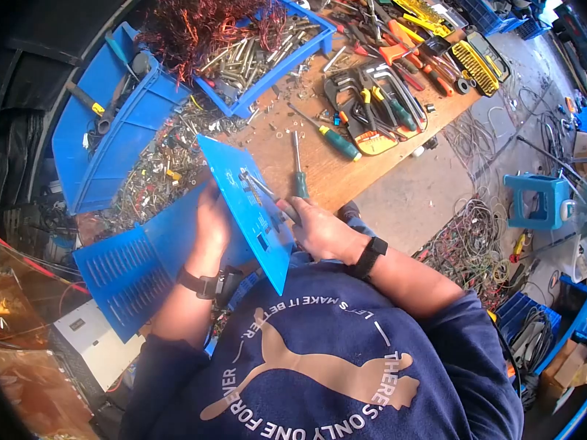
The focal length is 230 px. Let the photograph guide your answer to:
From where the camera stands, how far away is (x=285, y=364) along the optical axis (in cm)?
19.3

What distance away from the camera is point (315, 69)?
45.2 centimetres

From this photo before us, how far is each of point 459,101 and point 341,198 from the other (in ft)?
1.434

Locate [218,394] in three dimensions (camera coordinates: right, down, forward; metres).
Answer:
(-0.070, 0.161, 0.153)

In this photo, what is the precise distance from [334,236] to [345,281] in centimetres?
6.7

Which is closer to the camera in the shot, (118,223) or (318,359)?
(318,359)

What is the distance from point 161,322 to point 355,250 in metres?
0.305

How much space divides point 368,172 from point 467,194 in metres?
1.040

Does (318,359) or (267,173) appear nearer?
(318,359)

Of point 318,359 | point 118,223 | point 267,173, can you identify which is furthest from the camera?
point 118,223

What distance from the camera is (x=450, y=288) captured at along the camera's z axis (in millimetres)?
228

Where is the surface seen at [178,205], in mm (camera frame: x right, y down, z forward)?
(-297, -38, 528)

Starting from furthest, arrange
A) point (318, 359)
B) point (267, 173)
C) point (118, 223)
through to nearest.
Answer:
point (118, 223) → point (267, 173) → point (318, 359)

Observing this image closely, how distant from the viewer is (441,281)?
237mm

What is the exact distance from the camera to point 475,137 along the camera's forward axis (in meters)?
0.988

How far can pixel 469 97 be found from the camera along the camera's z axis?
1.334ft

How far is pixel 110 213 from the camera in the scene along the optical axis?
55.5 centimetres

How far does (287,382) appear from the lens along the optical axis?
0.169m

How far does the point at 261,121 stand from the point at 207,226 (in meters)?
0.315

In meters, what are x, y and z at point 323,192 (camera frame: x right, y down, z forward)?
(0.067, -0.062, 0.502)

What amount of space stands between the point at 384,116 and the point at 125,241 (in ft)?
2.284

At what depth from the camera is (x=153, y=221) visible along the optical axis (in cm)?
53.4
